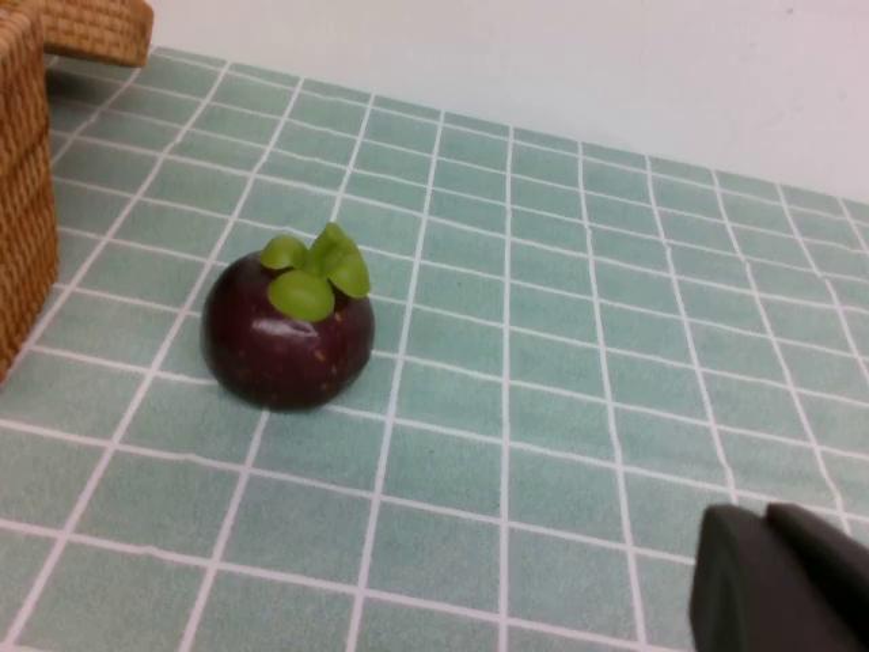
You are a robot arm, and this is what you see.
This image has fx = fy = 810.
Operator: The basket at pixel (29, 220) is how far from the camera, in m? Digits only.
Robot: 0.310
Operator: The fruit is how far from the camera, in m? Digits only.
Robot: 0.291
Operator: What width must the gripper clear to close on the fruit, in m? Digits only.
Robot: 0.064
